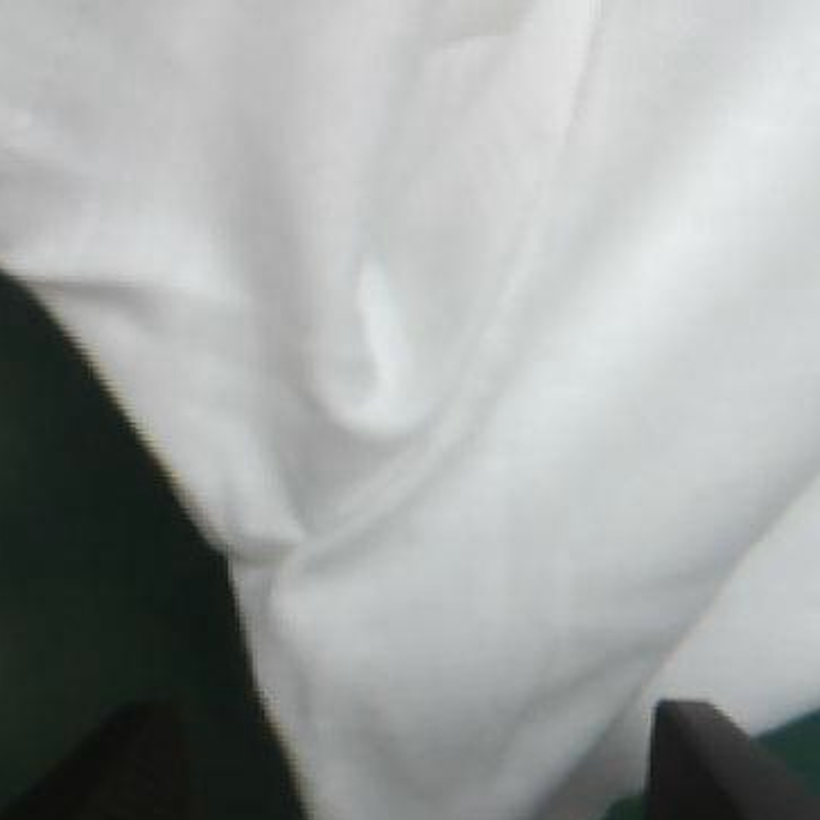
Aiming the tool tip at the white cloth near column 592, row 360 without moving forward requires 2 centimeters to the right and 5 centimeters up.
